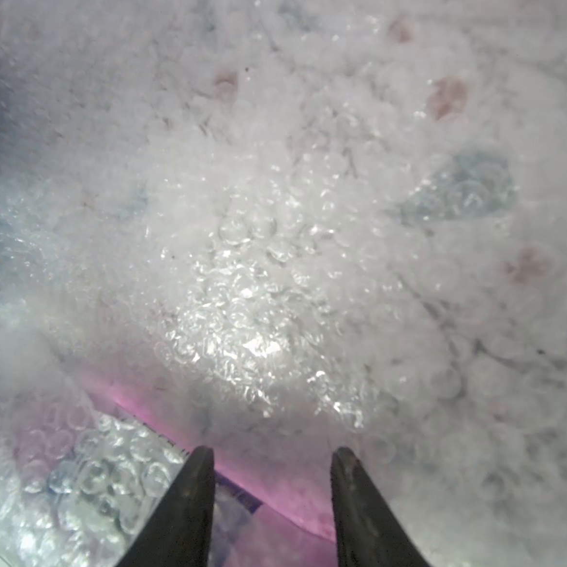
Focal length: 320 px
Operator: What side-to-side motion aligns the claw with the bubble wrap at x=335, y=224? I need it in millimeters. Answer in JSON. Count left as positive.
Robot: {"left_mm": -21}
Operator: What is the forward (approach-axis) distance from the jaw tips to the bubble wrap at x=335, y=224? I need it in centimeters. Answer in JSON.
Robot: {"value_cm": 4.5}
